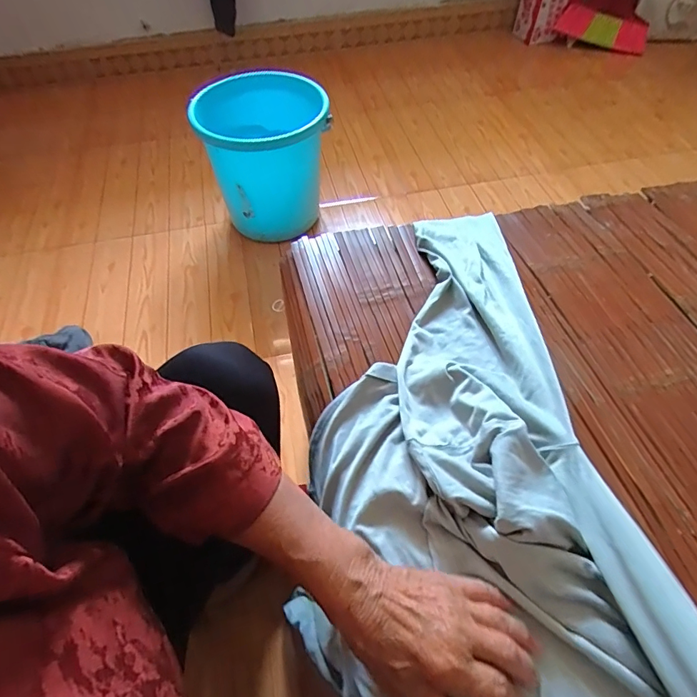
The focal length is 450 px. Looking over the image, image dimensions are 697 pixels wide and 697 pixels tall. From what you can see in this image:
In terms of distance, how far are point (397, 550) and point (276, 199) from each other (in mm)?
906

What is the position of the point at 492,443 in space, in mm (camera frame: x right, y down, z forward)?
(126, 83, 396)

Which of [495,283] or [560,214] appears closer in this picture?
[495,283]

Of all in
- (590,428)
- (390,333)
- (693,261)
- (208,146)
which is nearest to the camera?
(590,428)

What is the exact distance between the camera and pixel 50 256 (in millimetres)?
1143

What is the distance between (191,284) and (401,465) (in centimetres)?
86.7

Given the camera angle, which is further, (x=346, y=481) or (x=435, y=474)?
(x=346, y=481)

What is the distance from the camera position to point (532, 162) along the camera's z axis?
1.367m

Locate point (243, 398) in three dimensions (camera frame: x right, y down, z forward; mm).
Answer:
(-110, 52, 459)

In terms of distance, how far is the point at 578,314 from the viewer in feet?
1.807

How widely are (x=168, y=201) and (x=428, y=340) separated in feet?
3.434

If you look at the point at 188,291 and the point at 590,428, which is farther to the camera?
the point at 188,291

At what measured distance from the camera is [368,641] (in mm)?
308

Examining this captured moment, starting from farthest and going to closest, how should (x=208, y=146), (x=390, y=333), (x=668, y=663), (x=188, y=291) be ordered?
(x=188, y=291) → (x=208, y=146) → (x=390, y=333) → (x=668, y=663)

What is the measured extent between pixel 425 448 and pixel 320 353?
170mm

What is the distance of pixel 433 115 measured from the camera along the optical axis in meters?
1.452

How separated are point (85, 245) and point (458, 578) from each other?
121.1 centimetres

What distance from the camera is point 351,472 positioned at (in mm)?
433

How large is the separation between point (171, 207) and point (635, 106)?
5.191 feet

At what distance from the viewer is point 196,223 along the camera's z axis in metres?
1.228

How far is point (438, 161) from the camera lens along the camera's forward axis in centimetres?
141.0

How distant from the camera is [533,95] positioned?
164.0 centimetres

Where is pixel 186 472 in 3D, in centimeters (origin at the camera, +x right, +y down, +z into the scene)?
(-11.5, 8.7, 30.9)
